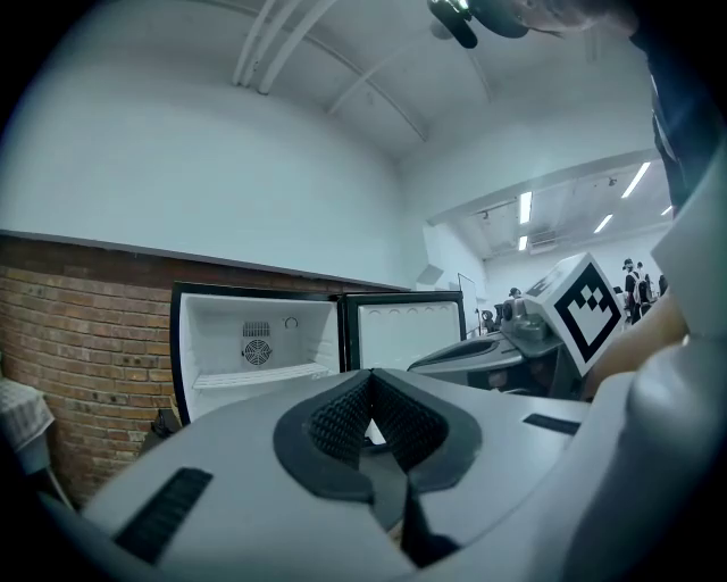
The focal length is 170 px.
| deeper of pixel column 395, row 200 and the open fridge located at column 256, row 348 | Pixel column 395, row 200. |
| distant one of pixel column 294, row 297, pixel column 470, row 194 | Pixel column 470, row 194. |
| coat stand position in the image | Coat stand not visible. |
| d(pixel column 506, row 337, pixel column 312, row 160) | 1.47 meters. |
